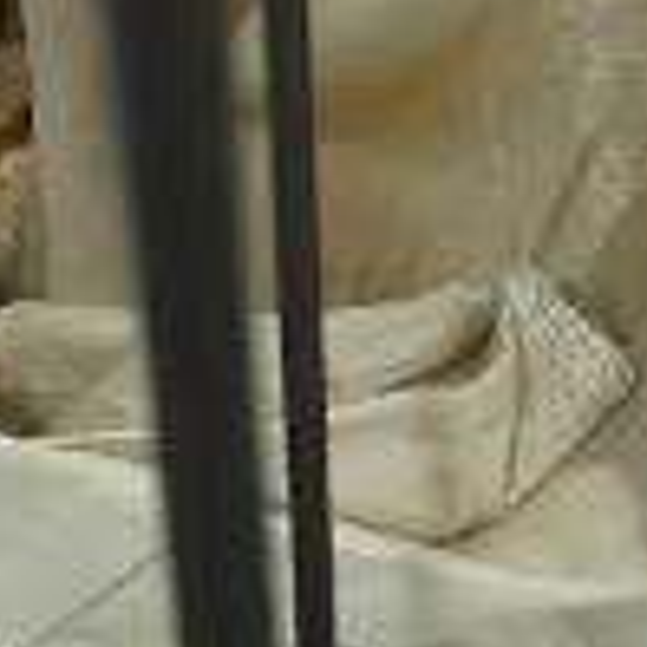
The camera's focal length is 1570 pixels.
Pixel [552, 617] appears at a camera distance of 10.4 inches.
The Euclidean distance from pixel [480, 356] to pixel [486, 35] measures 2.1 inches.
The distance from the camera to pixel [486, 35] is 9.5 inches.
Pixel [414, 218] lies at a distance from pixel [9, 88] of about 2.6 inches.
Between pixel [597, 545] and pixel [414, 218], the lens is nearest to pixel [597, 545].
